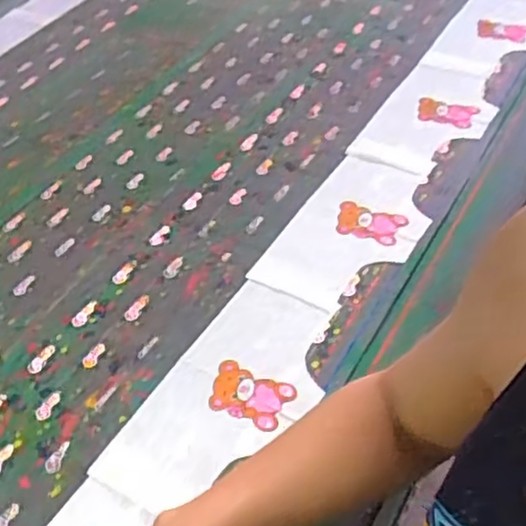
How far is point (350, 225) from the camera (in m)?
0.83
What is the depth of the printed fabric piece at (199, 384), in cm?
68.4
